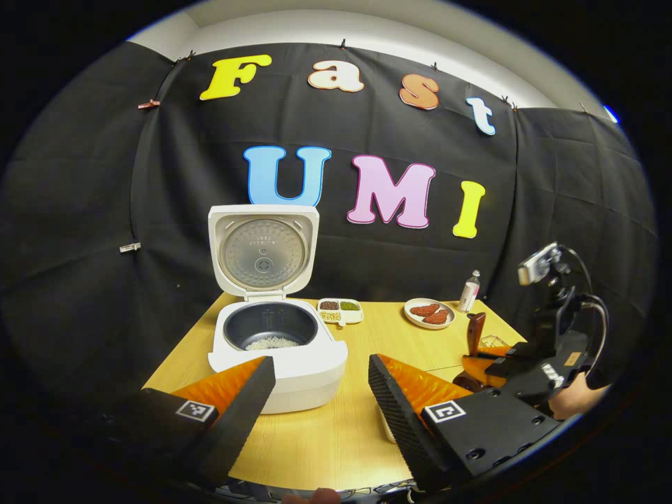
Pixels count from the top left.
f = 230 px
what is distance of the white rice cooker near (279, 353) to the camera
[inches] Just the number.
12.1
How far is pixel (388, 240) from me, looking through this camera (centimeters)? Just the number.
89.3
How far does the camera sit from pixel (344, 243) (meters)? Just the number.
0.871
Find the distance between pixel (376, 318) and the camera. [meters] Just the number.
0.752
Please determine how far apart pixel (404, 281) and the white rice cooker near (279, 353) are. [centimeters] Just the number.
75.8
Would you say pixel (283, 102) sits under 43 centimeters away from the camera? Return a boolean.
false
